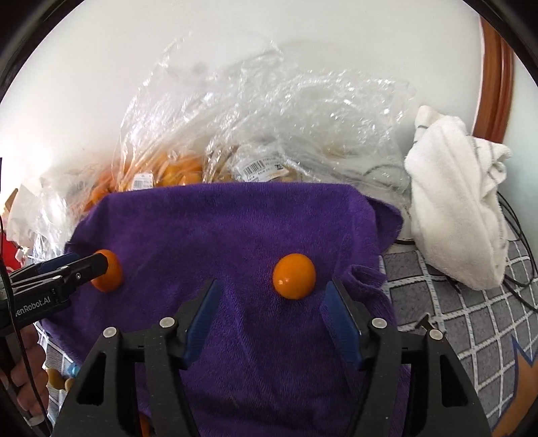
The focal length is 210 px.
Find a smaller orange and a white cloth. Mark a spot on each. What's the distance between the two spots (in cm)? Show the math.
Smaller orange: at (294, 273), depth ≈ 13.9 cm
White cloth: at (441, 158), depth ≈ 14.1 cm
Difference across the image ≈ 17.6 cm
Depth difference = 14.1 − 13.9 = 0.2 cm
Distance = √(difference across the image² + depth difference²) = √(17.6² + 0.2²) = 17.6 cm
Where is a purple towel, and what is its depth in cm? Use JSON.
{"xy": [269, 372], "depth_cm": 11.4}
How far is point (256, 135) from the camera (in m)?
0.234
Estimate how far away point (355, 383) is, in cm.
9.3
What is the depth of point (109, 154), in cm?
31.0
